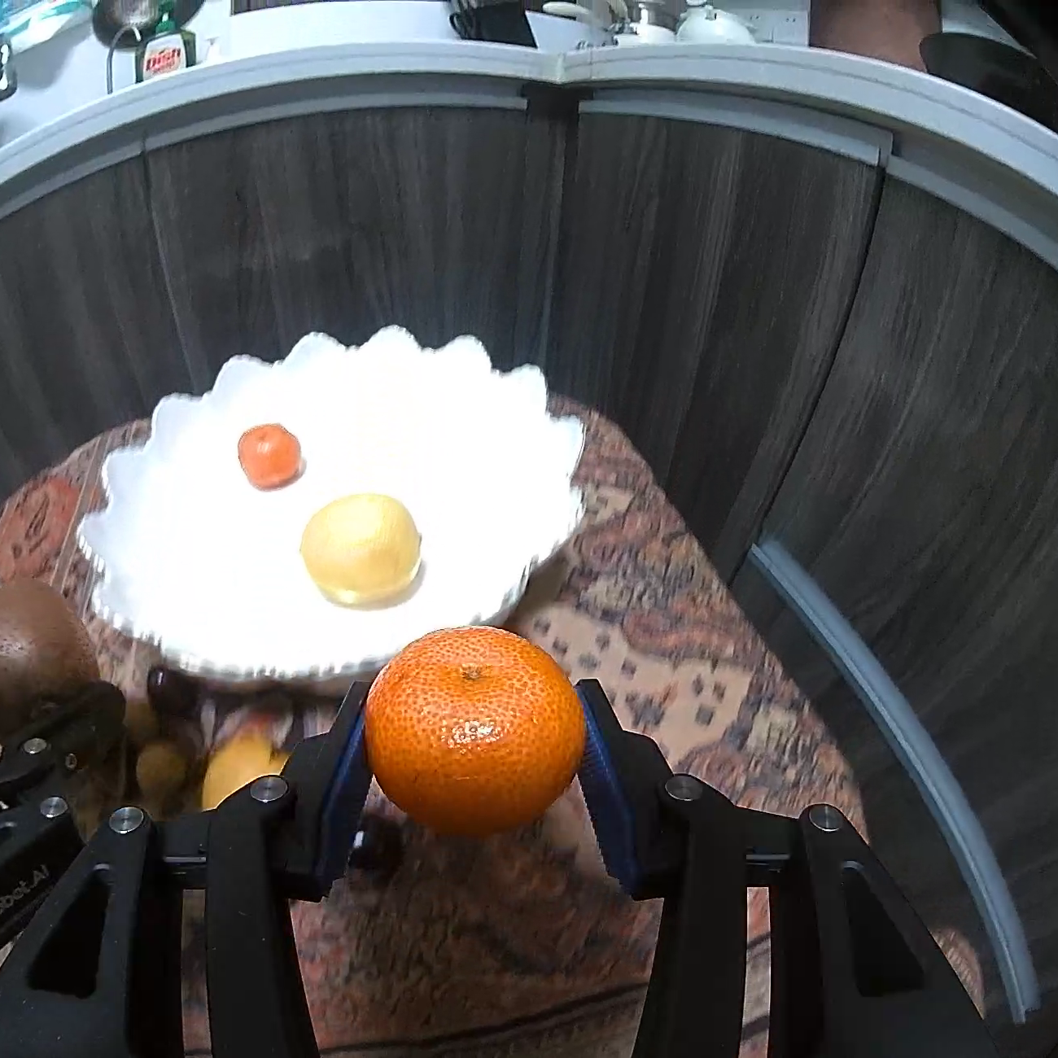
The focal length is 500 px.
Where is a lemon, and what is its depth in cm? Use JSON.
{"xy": [360, 545], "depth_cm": 22.4}
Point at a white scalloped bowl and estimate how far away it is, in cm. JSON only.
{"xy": [192, 553], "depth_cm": 27.3}
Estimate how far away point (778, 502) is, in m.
0.355
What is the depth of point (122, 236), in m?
0.324
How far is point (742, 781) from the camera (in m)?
0.194
